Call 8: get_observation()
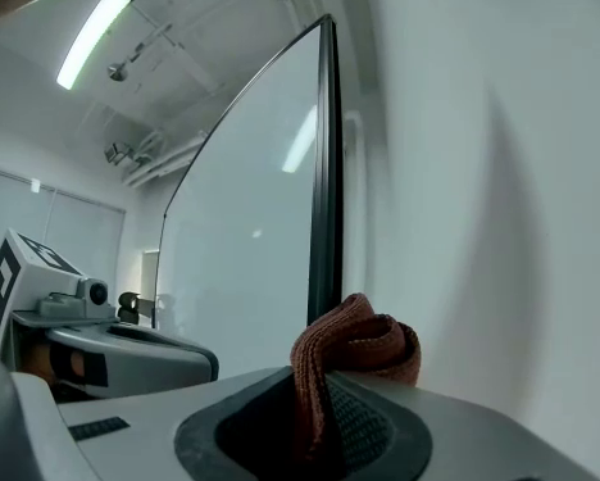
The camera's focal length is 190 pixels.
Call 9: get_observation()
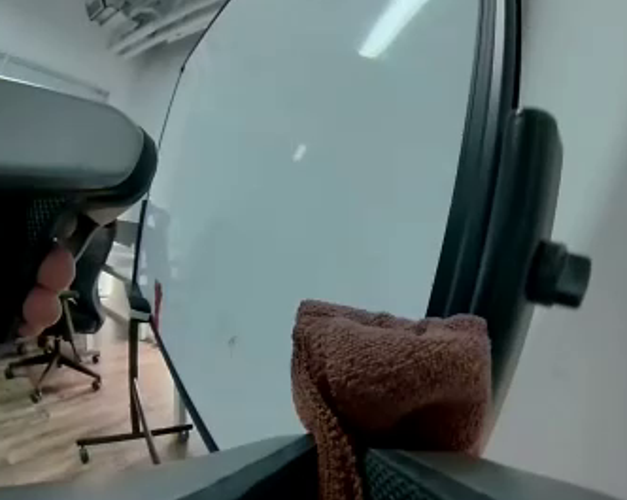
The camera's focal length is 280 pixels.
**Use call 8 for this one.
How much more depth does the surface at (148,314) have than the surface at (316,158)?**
201.4 centimeters

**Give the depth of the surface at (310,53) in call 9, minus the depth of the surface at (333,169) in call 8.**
10.9 centimeters

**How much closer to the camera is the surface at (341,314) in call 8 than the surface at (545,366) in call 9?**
26.1 centimeters

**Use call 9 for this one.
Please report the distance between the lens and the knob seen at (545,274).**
7.8 centimeters

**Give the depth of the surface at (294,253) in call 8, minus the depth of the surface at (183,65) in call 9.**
-86.2 centimeters

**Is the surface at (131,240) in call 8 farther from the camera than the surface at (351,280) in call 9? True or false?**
true

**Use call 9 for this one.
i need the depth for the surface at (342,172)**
18.7 centimeters

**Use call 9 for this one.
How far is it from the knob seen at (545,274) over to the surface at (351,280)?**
10.3 centimeters

